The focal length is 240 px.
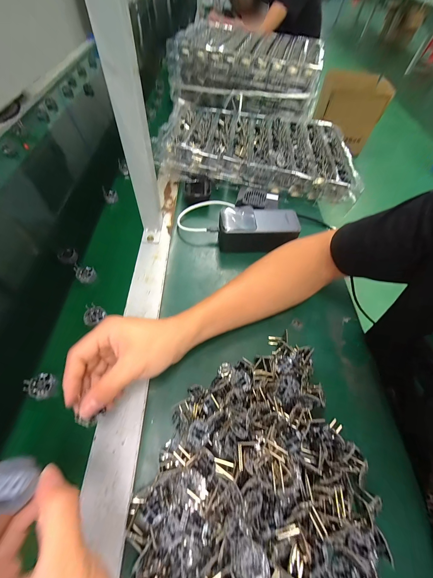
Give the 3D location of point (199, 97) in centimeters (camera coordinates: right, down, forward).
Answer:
(-5.0, -55.3, 67.8)

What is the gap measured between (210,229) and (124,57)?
22.9 cm

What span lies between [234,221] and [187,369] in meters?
0.236

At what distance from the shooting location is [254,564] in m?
0.193

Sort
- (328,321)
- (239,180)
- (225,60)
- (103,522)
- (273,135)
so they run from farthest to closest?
1. (225,60)
2. (273,135)
3. (239,180)
4. (328,321)
5. (103,522)

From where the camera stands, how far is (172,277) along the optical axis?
36.8 cm

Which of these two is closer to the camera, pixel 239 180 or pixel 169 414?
pixel 169 414

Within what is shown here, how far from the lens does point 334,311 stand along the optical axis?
352mm

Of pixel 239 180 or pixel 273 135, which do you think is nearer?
pixel 239 180

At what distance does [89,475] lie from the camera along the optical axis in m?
0.232

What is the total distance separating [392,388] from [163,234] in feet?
1.344

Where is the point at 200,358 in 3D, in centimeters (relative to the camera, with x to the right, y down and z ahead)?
(-2.1, 9.2, 31.1)

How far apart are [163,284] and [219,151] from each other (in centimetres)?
29.5

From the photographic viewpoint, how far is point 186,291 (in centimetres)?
36.4

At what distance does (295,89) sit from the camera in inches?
24.47

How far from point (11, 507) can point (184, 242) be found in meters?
0.354

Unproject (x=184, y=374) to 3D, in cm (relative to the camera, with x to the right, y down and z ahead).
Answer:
(-4.1, 11.0, 30.1)

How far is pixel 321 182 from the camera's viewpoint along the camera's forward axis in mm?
467

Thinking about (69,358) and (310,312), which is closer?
(69,358)

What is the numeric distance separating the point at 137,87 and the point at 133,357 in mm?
290

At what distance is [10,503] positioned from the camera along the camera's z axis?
0.147m

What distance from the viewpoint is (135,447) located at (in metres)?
0.251

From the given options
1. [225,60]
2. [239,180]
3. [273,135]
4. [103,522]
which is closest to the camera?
[103,522]
